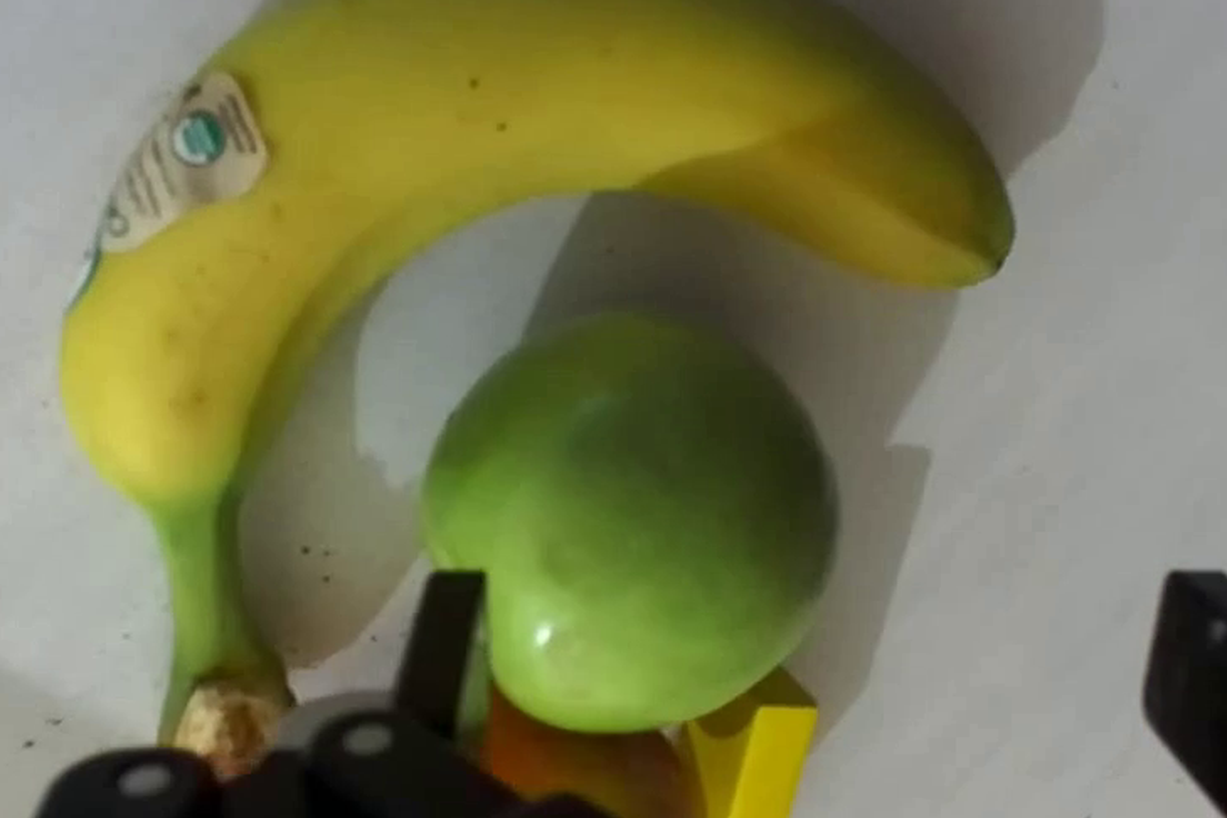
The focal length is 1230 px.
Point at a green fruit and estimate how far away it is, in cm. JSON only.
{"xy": [633, 524], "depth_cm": 19.2}
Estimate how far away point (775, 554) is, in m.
0.203
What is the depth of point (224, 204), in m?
0.182
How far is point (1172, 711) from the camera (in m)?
0.157
